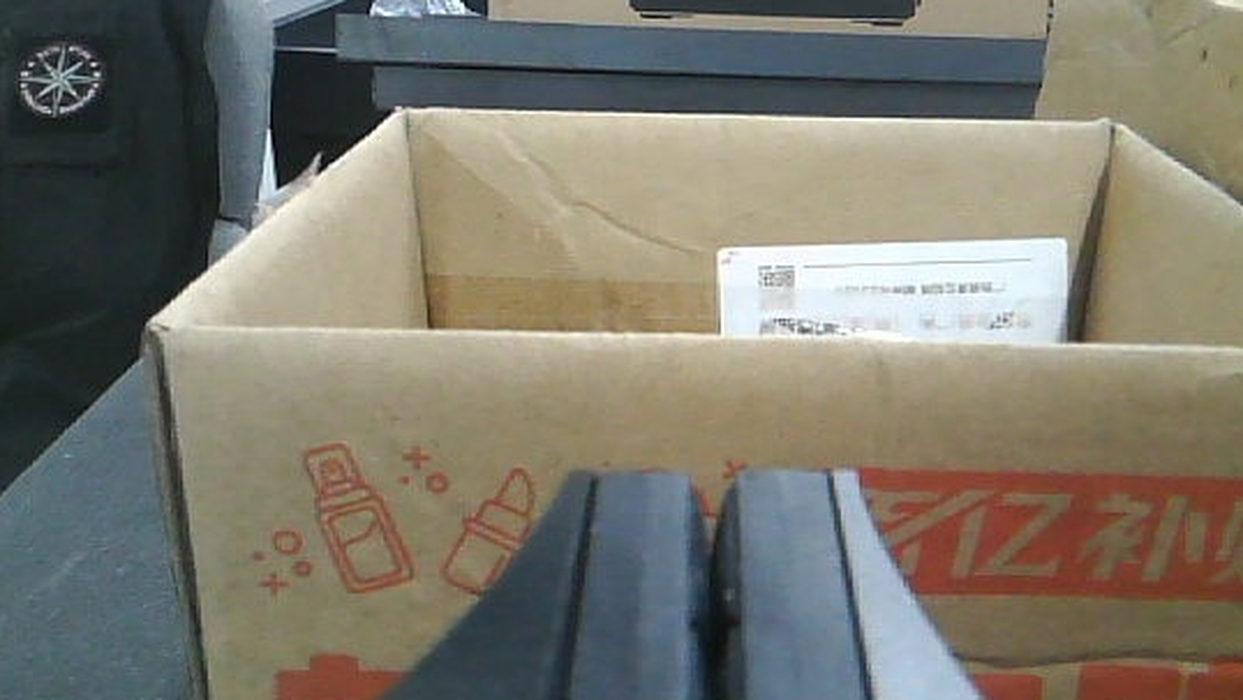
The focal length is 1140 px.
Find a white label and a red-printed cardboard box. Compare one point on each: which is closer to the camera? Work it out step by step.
White label: at (904, 289), depth ≈ 35.1 cm
Red-printed cardboard box: at (1144, 516), depth ≈ 20.6 cm
Depths: 20.6 < 35.1
Closer to the camera: red-printed cardboard box
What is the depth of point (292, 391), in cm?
19.7
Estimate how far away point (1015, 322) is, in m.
0.354
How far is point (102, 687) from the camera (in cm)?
34.4
